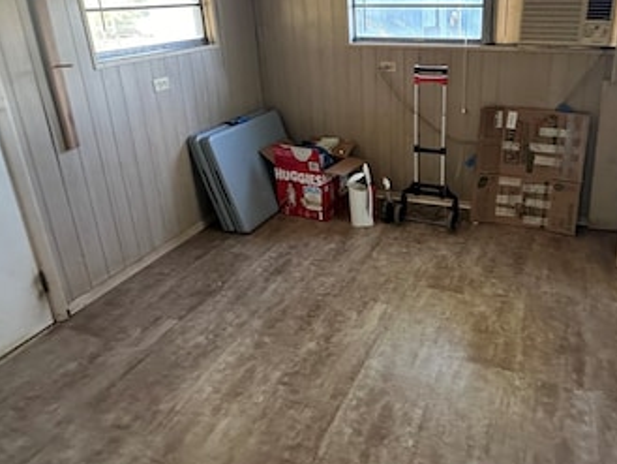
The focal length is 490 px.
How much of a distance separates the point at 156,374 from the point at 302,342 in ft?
2.10

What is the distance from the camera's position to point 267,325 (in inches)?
102

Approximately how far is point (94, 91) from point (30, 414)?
1535 mm

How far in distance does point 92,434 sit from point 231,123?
214 centimetres

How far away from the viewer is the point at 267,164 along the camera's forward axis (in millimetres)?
3755

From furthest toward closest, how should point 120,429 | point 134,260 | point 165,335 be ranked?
point 134,260 → point 165,335 → point 120,429

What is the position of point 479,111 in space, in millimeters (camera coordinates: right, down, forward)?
(1215, -852, 3203)

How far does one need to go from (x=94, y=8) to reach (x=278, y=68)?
146 centimetres

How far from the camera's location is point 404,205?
3445mm

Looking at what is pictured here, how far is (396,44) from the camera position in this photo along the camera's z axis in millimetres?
3303

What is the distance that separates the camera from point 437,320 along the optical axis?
8.14 feet

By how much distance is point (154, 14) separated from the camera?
3.01m

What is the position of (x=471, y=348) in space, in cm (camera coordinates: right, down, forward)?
(78, 53, 227)

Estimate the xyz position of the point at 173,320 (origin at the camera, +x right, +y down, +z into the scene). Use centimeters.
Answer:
(-65, 42, 275)

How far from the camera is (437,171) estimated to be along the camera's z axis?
3.53m

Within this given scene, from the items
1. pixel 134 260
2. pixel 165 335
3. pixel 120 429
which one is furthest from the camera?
pixel 134 260

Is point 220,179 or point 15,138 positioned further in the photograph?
point 220,179

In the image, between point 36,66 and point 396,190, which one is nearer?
point 36,66

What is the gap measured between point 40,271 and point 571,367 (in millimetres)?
2563

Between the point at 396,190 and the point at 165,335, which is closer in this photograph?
the point at 165,335

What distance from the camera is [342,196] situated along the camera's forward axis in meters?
3.74

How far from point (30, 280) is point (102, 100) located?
38.1 inches

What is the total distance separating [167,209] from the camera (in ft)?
11.1
